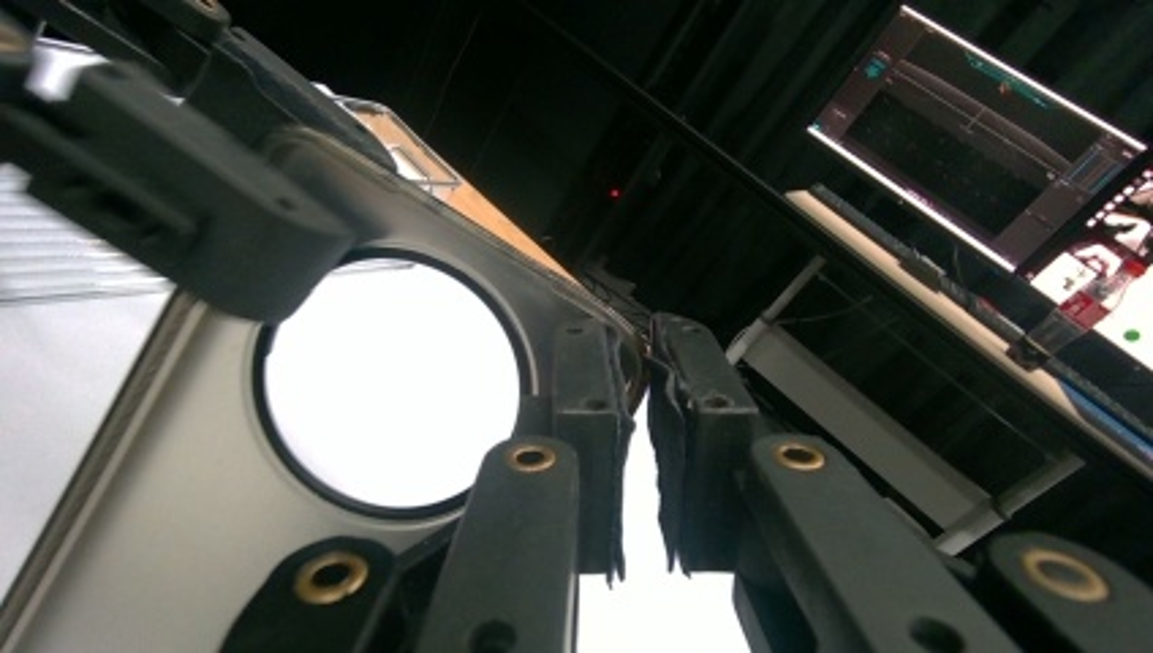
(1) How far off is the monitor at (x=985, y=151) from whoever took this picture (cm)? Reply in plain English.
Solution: From the lens, the monitor at (x=985, y=151) is about 138.6 centimetres away.
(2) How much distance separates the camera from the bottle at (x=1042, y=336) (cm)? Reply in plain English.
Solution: The bottle at (x=1042, y=336) has a depth from the camera of 110.1 centimetres.
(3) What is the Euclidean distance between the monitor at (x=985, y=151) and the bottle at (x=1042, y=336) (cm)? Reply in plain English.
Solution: The bottle at (x=1042, y=336) lies at a distance from the monitor at (x=985, y=151) of about 52.6 centimetres.
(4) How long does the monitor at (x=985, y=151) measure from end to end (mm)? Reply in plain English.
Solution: The overall length of the monitor at (x=985, y=151) works out to 613 millimetres.
